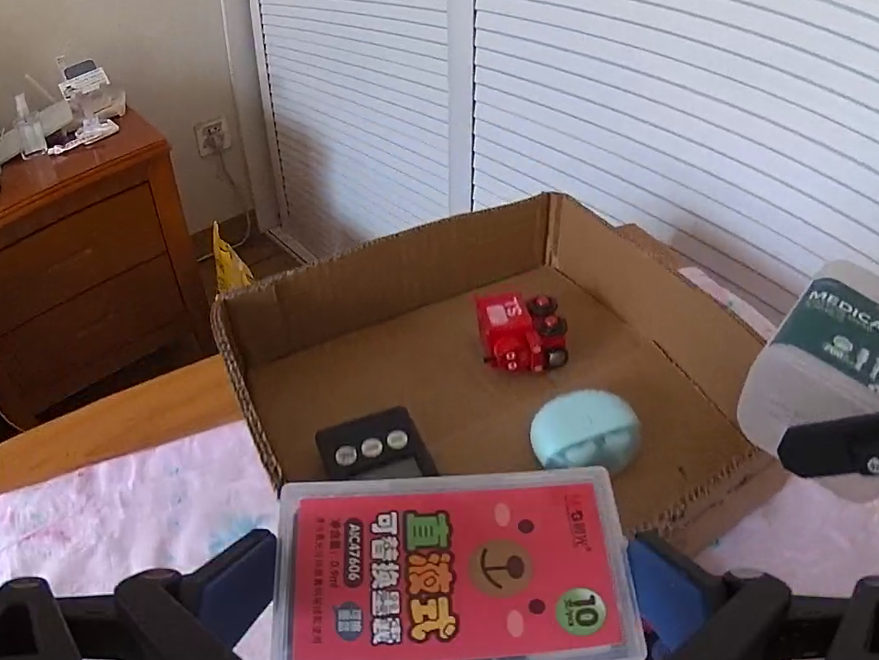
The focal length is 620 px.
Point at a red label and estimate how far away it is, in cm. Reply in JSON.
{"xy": [505, 570], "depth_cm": 14.0}
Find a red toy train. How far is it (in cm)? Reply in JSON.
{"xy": [524, 335], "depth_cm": 36.3}
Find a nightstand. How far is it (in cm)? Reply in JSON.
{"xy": [73, 276], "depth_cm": 91.1}
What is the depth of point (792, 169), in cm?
46.1
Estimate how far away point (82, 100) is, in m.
0.924
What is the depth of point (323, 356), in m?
0.392
